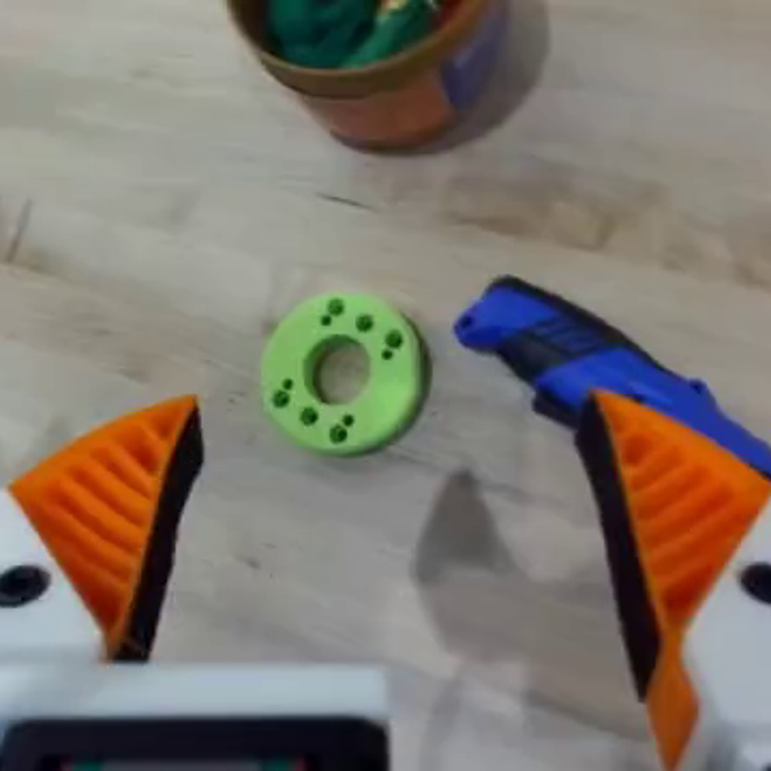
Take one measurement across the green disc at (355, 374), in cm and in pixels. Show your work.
Actual size ≈ 8.8 cm
Edge pixels: (262, 374), (422, 374)
Size in pixels = 422 − 262 = 160 px
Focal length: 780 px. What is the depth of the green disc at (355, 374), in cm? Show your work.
Depth = focal length × actual size / size in pixels = 780 × 8.8 / 160 = 42.9 cm
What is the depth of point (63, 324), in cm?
49.2
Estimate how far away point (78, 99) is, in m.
0.526
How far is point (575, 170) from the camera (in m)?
0.425
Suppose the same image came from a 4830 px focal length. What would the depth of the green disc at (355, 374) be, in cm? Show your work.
Depth = focal length × actual size / size in pixels = 4830 × 8.8 / 160 = 265.6 cm
